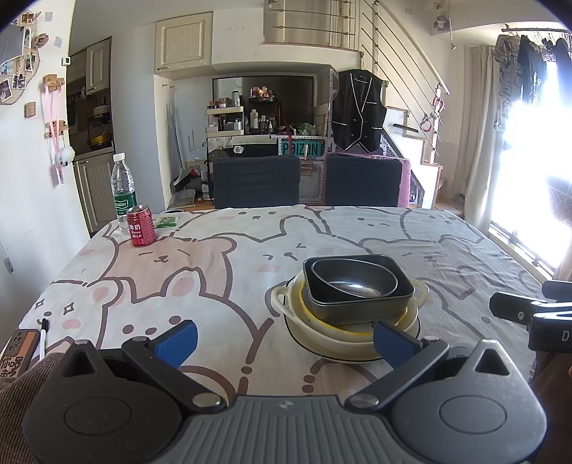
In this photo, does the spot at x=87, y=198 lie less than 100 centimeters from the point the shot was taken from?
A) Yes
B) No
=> B
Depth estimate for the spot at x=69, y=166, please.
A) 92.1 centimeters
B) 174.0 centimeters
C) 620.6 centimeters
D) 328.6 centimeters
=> A
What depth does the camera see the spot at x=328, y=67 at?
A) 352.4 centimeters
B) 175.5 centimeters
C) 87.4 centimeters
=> B
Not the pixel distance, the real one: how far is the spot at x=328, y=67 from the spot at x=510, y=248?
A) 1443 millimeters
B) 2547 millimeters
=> B
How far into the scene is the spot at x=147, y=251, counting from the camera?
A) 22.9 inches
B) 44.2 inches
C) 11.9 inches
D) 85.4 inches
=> A
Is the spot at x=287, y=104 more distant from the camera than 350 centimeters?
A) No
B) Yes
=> A
